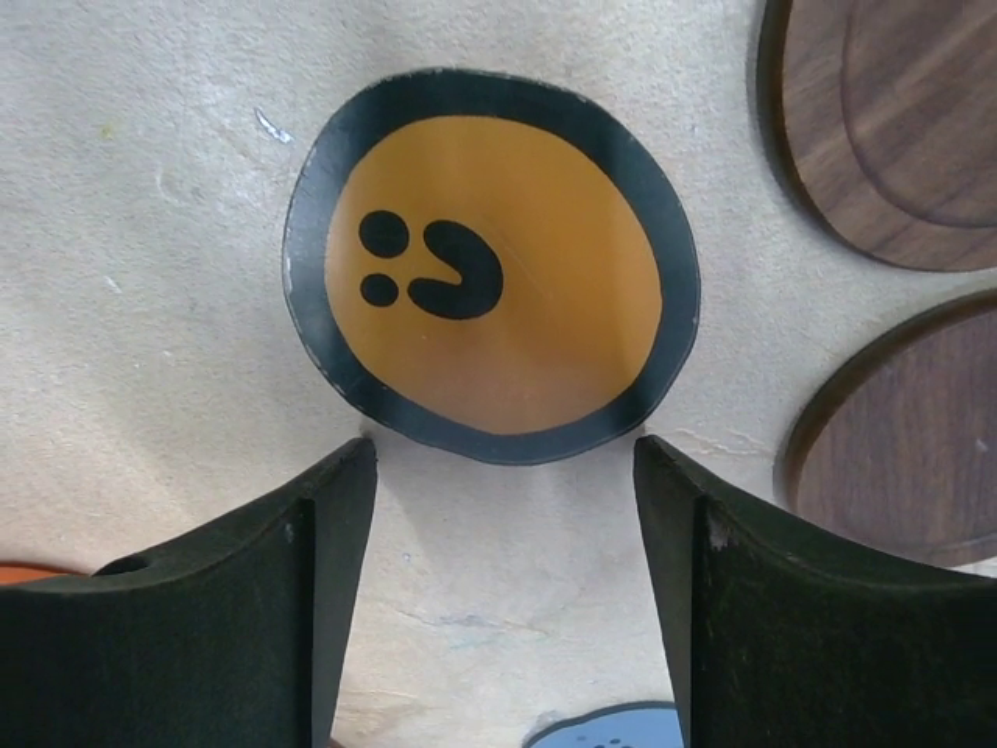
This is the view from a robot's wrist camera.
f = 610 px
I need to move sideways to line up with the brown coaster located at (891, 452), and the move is 9.6 cm to the right.
